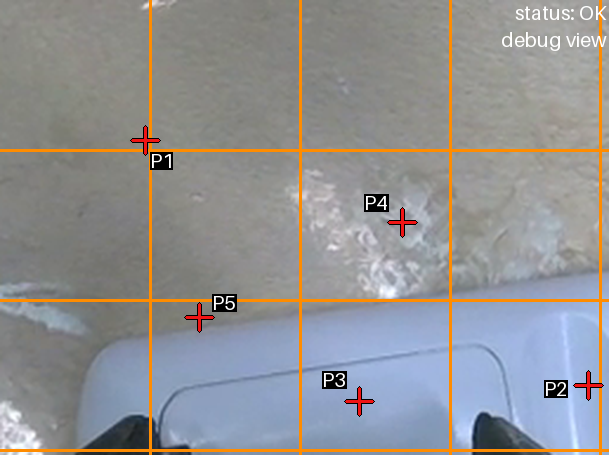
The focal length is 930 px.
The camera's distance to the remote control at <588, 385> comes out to 16.3 centimeters.
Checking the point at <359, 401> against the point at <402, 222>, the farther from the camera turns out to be the point at <402, 222>.
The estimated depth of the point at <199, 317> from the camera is 17.7 centimeters.
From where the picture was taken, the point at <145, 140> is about 17.9 centimeters away.
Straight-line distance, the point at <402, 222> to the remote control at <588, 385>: 4.7 centimeters.
